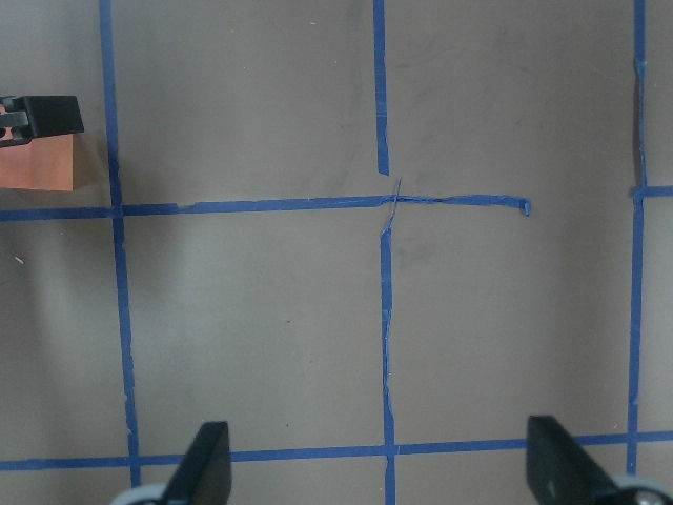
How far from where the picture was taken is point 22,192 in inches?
17.42

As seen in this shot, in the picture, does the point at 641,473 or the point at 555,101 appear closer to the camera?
the point at 555,101

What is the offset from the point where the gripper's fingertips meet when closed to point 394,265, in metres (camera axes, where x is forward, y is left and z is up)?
(0.296, -0.041, 0.047)

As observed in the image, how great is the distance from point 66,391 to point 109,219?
0.169 m

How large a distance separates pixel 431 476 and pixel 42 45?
1.762 feet

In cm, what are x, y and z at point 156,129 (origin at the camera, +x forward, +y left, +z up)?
(44.0, 16.4, 11.2)

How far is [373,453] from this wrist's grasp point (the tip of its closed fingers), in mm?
341

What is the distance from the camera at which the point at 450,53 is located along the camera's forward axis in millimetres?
439

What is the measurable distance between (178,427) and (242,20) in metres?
0.380

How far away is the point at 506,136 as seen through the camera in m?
0.447

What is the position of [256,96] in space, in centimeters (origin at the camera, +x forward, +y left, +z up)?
(43.9, 7.4, 14.2)

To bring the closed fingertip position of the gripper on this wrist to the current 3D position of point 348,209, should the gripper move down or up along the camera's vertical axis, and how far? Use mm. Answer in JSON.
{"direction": "up", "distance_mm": 99}

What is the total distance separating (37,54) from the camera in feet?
1.415

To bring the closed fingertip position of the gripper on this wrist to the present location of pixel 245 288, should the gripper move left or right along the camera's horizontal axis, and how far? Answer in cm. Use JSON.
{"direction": "left", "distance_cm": 9.8}

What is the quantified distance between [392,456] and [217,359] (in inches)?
7.61

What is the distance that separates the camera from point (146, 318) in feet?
1.494

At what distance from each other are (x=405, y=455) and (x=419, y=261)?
0.621 feet

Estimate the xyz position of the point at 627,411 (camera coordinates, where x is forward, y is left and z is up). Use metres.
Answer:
(0.474, -0.282, -0.154)

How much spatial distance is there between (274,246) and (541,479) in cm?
34.4

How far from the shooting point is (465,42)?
1.437 ft

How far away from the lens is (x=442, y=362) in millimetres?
466

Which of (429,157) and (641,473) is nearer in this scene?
(429,157)

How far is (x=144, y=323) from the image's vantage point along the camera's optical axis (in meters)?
0.456

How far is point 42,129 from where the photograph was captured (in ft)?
1.106

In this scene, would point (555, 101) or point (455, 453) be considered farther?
point (455, 453)
